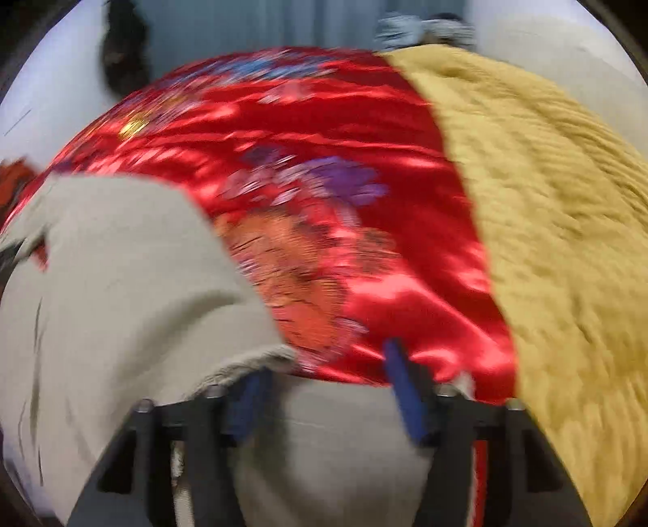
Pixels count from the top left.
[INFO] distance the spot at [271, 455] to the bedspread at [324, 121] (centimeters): 28.0
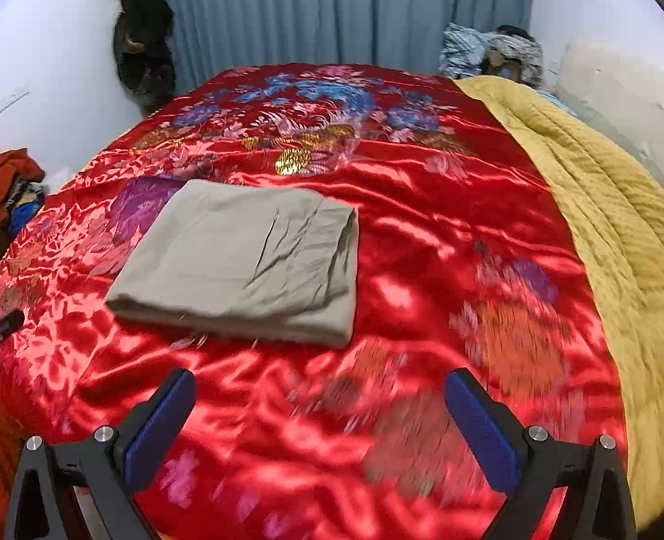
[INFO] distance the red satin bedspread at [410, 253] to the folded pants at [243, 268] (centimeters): 20.9
